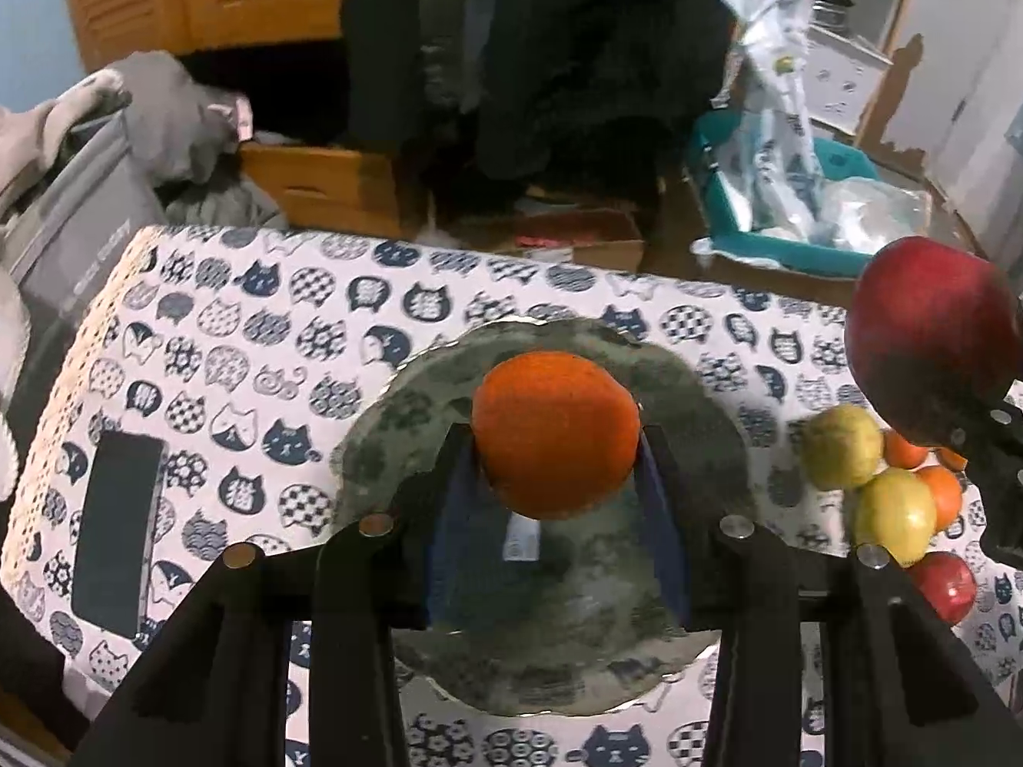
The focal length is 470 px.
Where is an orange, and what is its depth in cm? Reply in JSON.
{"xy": [557, 428], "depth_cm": 10.3}
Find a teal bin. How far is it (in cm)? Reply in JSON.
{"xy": [844, 161], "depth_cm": 68.3}
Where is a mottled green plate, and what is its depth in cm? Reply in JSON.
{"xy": [570, 633], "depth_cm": 23.8}
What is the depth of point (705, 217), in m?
0.555
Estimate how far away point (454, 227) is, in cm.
83.6
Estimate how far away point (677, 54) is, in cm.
50.2
